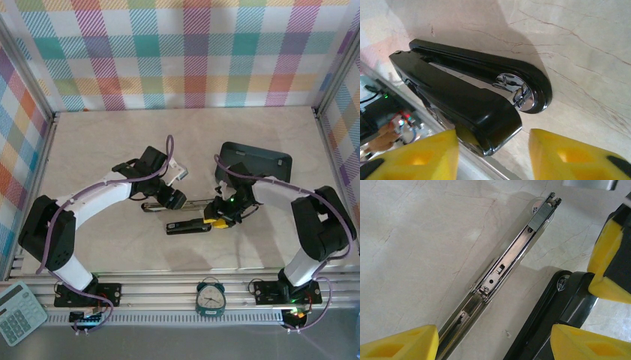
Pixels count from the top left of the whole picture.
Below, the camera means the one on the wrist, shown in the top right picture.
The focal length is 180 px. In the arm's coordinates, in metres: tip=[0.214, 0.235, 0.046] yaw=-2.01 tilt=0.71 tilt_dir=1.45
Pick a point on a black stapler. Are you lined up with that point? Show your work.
Black stapler: at (470, 102)
Spot straight below the gripper: (493, 138)
Error right in the picture ≈ -0.016 m
Error up in the picture ≈ 0.016 m
Picture right, in the arm's axes = (cos(yaw), sin(yaw)) = (cos(-2.01), sin(-2.01)) = (-0.425, -0.905)
Picture up, in the arm's axes = (-sin(yaw), cos(yaw)) = (0.905, -0.425)
Move = error right · picture right + error up · picture up = -0.016 · (-0.425, -0.905) + 0.016 · (0.905, -0.425) = (0.021, 0.008) m
Target = tip + move = (0.214, 0.235) + (0.021, 0.008) = (0.235, 0.243) m
Length of the move = √(0.021² + 0.008²) = 0.022 m
Lined up (within 0.02 m)? 0.022 ≥ 0.02, so no
